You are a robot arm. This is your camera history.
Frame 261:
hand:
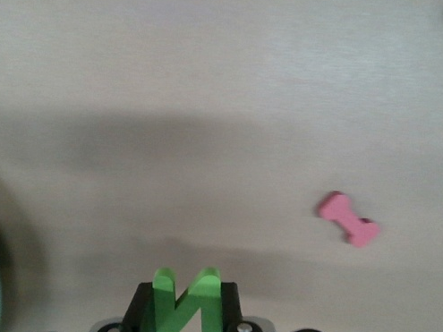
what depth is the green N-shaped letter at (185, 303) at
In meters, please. The camera is separated from the green N-shaped letter at (185, 303) by 0.144 meters.
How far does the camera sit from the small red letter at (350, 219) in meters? Measured from the camera, the small red letter at (350, 219) is 0.191 meters away.
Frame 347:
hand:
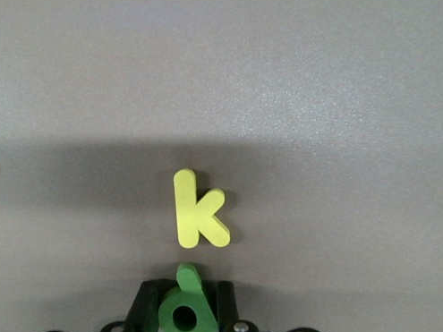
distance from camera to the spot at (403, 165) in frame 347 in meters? The camera's distance to the spot at (403, 165) in frame 347 comes out to 0.148 meters.
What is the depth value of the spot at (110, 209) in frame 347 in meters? The photo places the spot at (110, 209) in frame 347 at a depth of 0.151 meters.
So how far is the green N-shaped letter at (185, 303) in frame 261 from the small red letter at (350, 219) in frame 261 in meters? The direct distance between the green N-shaped letter at (185, 303) in frame 261 and the small red letter at (350, 219) in frame 261 works out to 0.101 meters.
